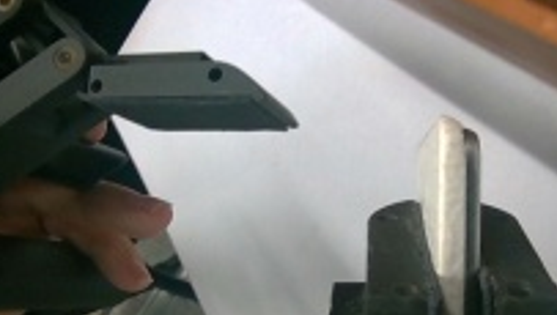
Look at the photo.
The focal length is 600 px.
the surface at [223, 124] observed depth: 0.151 meters.
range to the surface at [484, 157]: 0.197 meters.
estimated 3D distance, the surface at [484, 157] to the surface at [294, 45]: 0.144 meters.
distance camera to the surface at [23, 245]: 0.197 meters.
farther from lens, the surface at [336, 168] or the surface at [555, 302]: The surface at [336, 168].
